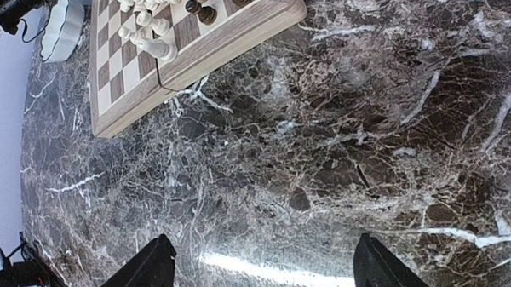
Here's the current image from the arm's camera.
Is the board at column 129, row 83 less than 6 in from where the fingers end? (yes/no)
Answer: no
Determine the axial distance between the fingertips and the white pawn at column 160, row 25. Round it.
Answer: about 8 in
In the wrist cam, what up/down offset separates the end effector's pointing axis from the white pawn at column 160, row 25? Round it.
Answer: up 2 in
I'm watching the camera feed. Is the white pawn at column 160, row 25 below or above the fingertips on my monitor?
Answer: above
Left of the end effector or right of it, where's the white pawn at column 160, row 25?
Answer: left
